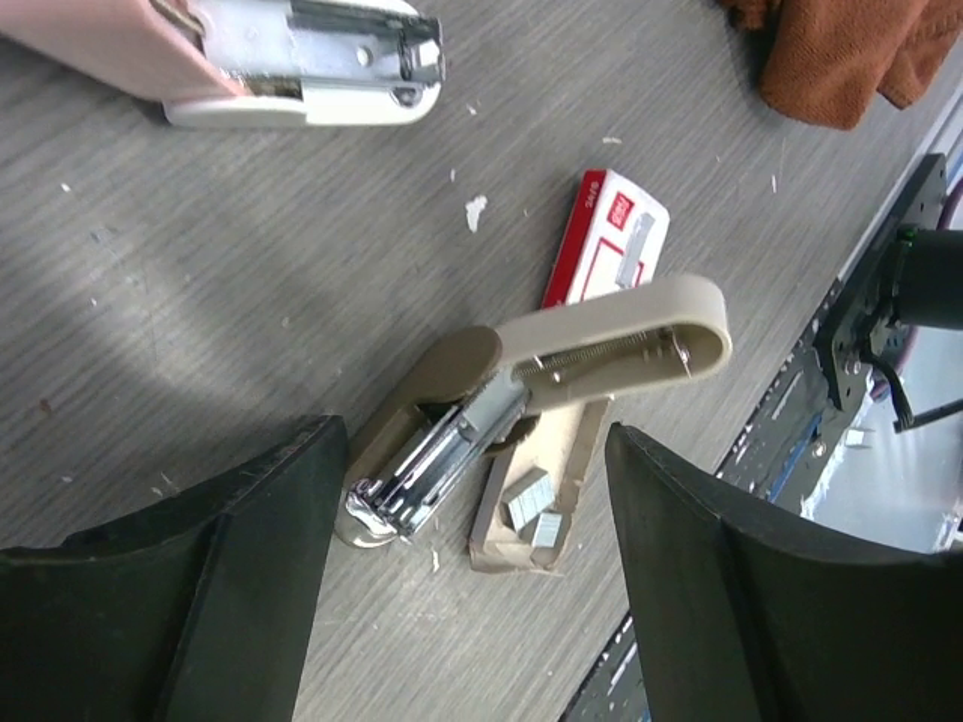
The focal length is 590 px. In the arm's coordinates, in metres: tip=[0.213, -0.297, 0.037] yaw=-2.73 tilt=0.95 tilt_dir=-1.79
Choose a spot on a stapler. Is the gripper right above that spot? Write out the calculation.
Stapler: at (319, 74)
Spot straight below the gripper: (460, 426)
Error right in the image ~ -0.036 m
Error up in the image ~ 0.079 m
Image right, in the arm's axes = (cos(yaw), sin(yaw)) = (cos(-2.73), sin(-2.73)) = (-0.916, -0.400)
Image up, in the arm's axes = (-sin(yaw), cos(yaw)) = (0.400, -0.916)
Move = error right * image right + error up * image up = -0.036 * (-0.916, -0.400) + 0.079 * (0.400, -0.916) = (0.065, -0.058) m
Goal = tip + move = (0.213, -0.297) + (0.065, -0.058) = (0.278, -0.355) m
Distance to move = sqrt(0.065**2 + (-0.058)**2) = 0.087 m
Lined up (within 0.02 m)? 0.087 >= 0.02, so no
